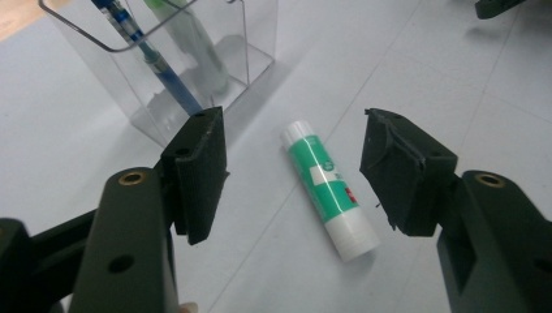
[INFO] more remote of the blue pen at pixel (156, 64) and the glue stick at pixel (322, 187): the glue stick
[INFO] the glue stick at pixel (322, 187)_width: 2.4 centimeters
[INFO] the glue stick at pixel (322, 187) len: 9.4 centimeters
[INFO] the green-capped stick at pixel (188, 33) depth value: 14.6 centimeters
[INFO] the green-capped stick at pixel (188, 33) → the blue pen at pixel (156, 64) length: 2.3 centimeters
